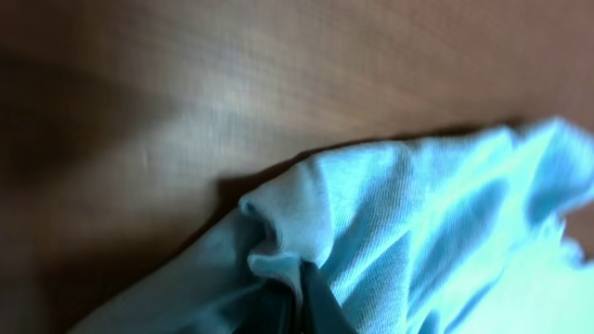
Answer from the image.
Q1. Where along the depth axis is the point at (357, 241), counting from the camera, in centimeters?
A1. 11.1 centimeters.

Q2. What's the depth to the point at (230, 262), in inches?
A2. 3.6 inches.

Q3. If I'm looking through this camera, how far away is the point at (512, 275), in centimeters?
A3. 18.4 centimeters.

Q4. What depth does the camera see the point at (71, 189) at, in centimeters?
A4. 7.1 centimeters.

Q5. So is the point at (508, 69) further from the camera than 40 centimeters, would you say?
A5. Nope.

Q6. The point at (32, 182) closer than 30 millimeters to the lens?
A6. Nope.

